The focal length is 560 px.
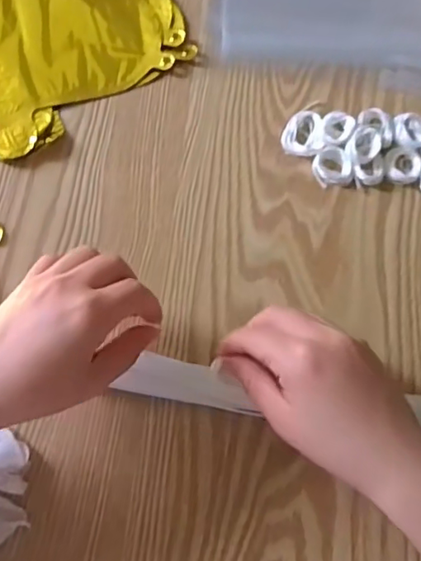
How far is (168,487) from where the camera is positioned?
368 mm

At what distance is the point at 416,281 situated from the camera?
41.8cm

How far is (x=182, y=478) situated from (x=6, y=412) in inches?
5.20

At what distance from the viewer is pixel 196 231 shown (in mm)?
411

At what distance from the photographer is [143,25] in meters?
0.447

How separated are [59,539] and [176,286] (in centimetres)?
17.3

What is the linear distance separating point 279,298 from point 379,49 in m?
0.230

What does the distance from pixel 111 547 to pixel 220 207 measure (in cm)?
23.2

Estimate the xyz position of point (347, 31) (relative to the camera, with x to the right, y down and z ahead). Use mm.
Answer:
(112, -209, 471)

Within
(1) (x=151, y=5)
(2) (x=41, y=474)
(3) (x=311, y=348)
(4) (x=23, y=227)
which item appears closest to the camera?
(3) (x=311, y=348)

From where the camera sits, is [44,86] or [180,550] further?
[44,86]

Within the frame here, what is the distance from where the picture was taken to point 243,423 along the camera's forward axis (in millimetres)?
381

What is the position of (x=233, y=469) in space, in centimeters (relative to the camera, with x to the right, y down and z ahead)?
(1.1, 11.4, 37.4)

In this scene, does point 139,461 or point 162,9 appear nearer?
point 139,461

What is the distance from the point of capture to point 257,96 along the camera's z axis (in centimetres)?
44.4

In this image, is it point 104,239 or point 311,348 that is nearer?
point 311,348

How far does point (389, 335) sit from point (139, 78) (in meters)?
0.265

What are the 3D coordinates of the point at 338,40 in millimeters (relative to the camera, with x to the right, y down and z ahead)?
(105, -202, 468)

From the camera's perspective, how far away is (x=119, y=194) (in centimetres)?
41.3

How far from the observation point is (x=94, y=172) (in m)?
0.415

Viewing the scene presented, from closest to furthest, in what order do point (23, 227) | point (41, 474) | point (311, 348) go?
point (311, 348), point (41, 474), point (23, 227)

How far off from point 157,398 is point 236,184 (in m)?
0.164

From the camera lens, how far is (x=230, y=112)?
43.8cm
